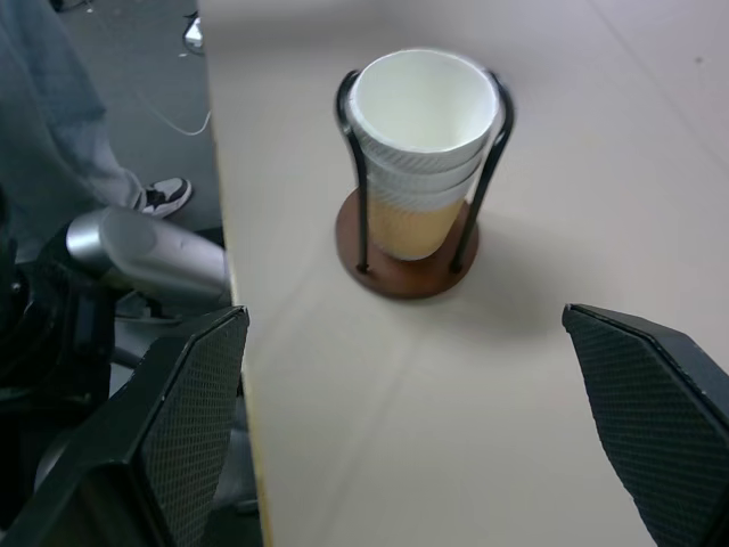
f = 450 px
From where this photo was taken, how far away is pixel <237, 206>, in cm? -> 34.9
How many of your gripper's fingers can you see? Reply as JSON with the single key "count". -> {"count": 2}
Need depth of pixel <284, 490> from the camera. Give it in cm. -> 25.6
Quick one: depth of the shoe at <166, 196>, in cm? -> 119.9
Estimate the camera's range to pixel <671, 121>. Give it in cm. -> 38.8
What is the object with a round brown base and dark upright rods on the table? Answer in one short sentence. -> It is a holder with a stack of paper cups in it.
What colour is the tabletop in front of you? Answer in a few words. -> Off-white
